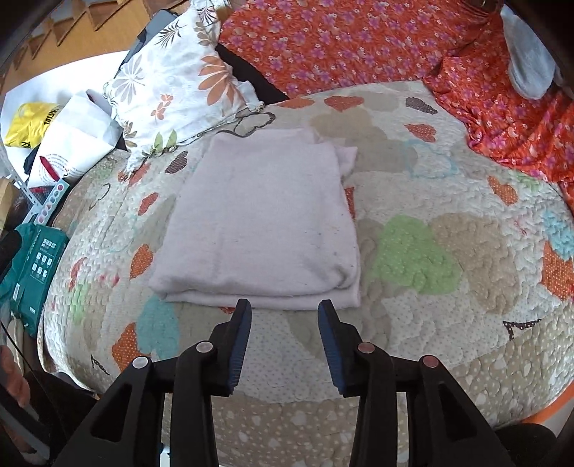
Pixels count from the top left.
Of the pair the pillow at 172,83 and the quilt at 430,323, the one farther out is the pillow.
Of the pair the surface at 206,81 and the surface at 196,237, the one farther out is the surface at 206,81.
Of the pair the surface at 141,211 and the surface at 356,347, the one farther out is the surface at 141,211.
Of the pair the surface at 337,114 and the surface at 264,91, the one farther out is the surface at 264,91.
